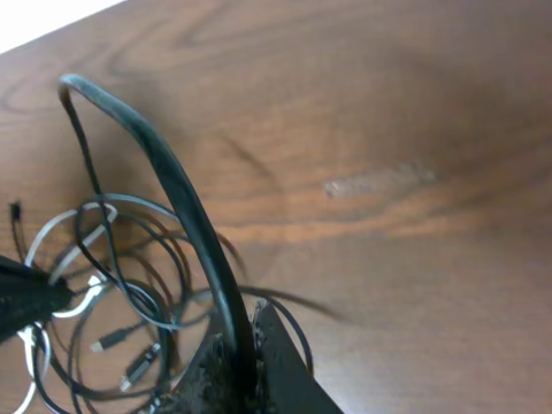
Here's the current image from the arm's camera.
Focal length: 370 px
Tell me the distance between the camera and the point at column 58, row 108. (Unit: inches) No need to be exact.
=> 18 inches
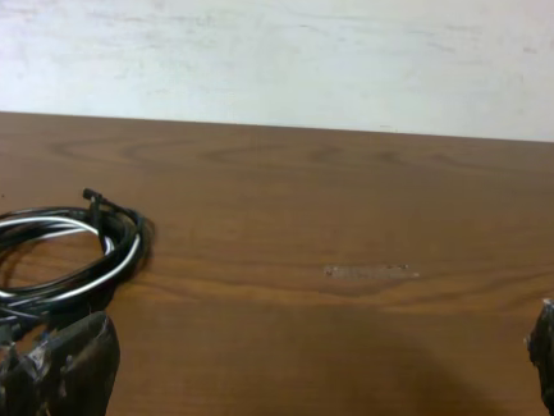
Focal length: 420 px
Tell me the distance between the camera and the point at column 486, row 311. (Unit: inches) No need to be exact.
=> 12 inches
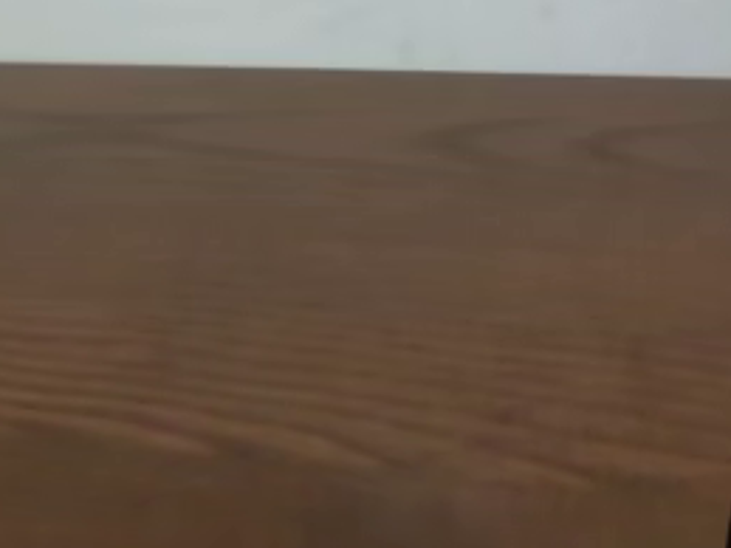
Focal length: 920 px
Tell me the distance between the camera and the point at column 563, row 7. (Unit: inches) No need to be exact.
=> 23 inches
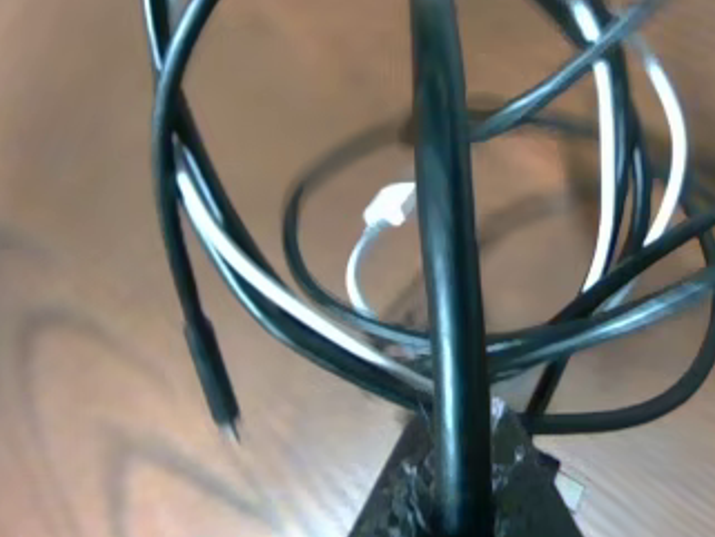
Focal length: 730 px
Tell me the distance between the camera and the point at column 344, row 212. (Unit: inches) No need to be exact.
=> 14 inches
